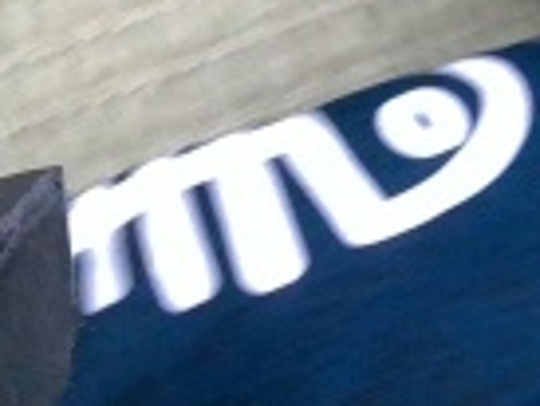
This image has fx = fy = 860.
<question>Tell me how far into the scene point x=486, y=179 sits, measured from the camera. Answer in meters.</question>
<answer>Around 0.264 m.</answer>
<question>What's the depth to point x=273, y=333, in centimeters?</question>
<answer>Around 25.1 cm.</answer>
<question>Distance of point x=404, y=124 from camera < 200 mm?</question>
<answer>No.</answer>
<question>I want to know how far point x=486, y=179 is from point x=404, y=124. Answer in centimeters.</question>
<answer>Around 3.2 cm.</answer>
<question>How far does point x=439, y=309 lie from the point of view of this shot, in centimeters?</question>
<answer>Around 24.8 cm.</answer>
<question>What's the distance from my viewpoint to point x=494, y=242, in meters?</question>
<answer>Around 0.256 m.</answer>
